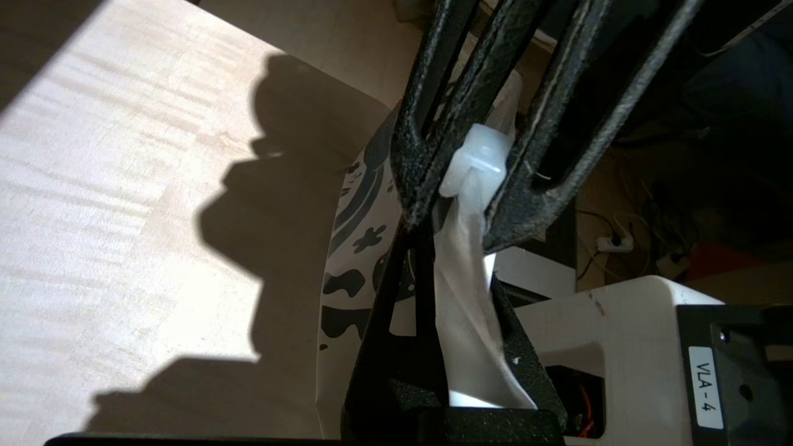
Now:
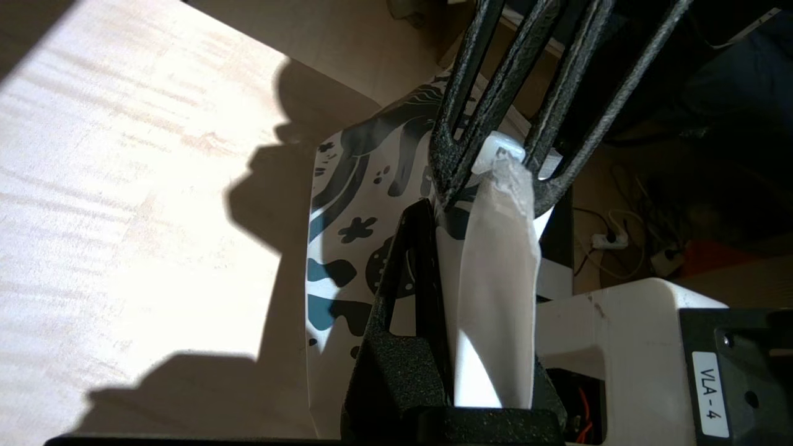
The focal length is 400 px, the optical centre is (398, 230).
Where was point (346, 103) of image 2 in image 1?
[353, 105]
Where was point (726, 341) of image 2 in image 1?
[722, 336]
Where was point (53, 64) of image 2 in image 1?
[77, 66]
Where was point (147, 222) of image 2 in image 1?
[163, 216]
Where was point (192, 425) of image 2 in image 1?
[205, 410]
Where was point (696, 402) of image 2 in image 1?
[691, 396]
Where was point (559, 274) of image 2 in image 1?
[562, 275]
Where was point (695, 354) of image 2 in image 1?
[691, 349]
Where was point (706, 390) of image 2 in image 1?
[702, 383]
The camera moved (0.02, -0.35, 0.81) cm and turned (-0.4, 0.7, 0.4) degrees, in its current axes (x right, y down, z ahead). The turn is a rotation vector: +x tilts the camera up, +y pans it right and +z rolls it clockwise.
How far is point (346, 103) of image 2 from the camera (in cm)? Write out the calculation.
In image 1: (353, 105)
Lens distortion: small
Without the rotation = (353, 105) rotated by (0.4, -0.7, -0.4) degrees = (347, 102)
Shift in x = 347 - 346 = 1 px, too small to triangulate
Estimated depth ≈ 27.7 cm
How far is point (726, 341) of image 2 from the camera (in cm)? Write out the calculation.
In image 1: (722, 336)
Lens distortion: small
Without the rotation = (722, 336) rotated by (0.4, -0.7, -0.4) degrees = (714, 330)
Shift in x = 714 - 726 = -12 px
Pixels from centre = 714 - 398 = 316 px
Depth = (focal length * move right - pixels from centre * move ahead) / shift = (400 * 0.02 - 316 * 0.81) / (-12) = (8 - 255.96) / (-12) = -247.96 / (-12) = 20.7 cm
